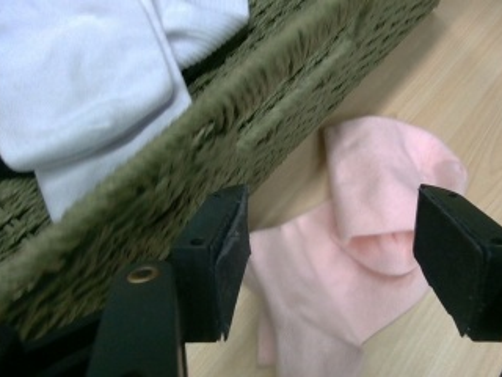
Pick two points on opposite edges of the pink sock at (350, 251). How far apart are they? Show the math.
Actual span ≈ 8.4 cm
Edges: (301, 216), (417, 300)
Span in the image = √((417 − 301)² + (300 − 216)²) = 143 px
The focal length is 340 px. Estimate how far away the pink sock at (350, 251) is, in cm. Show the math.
Distance from the camera = focal length × actual span / span in the image = 340 × 8.4 / 143 = 20.0 cm
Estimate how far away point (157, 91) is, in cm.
18.4
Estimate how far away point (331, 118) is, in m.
0.23
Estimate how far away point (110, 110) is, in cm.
16.5
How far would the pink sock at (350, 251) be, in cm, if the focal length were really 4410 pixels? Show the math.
Distance from the camera = focal length × actual span / span in the image = 4410 × 8.4 / 143 = 259.0 cm
